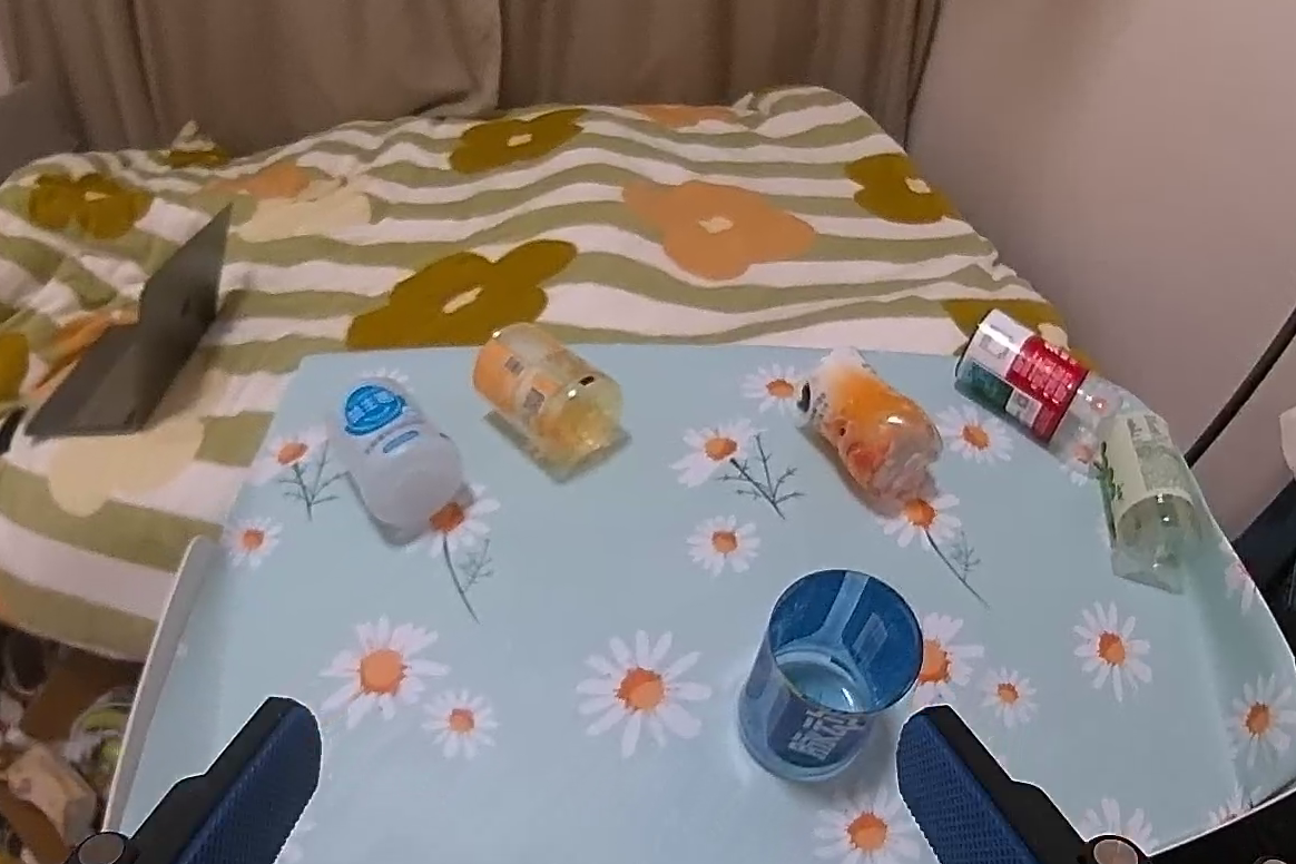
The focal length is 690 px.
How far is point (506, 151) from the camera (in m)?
1.145
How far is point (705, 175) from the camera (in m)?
1.070
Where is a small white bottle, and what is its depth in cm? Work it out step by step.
Pixel: (403, 464)
Opposite edges: (355, 487), (429, 419)
Span in the image = sqrt((429 - 355)**2 + (487 - 419)**2) = 100 px
Physical span ~ 5.5 cm
Distance = focal length * physical span / span in the image = 690 * 5.5 / 100 = 38.0 cm
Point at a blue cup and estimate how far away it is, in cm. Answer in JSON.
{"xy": [842, 645], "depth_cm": 31.1}
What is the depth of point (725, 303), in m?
0.834
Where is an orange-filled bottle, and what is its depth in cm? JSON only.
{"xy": [885, 439], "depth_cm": 37.0}
